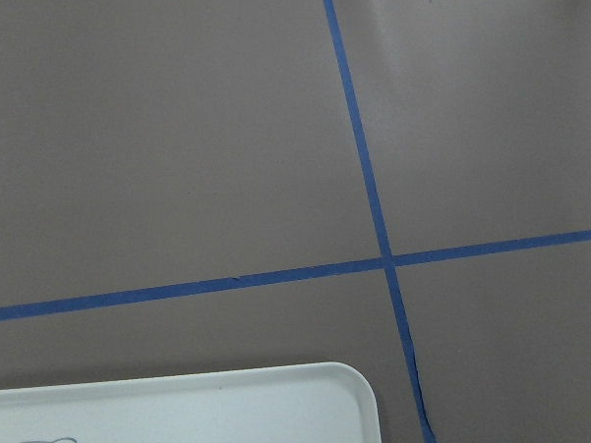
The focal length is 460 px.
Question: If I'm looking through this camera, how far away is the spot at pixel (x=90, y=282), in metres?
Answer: 0.352 metres

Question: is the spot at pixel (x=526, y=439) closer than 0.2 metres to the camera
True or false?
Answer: false

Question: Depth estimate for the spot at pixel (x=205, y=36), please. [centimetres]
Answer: 44.0 centimetres

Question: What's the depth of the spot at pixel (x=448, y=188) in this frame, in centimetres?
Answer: 43.7 centimetres

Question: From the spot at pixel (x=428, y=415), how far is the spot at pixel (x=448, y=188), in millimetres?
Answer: 205 millimetres

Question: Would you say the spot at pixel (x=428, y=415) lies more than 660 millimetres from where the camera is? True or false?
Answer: false

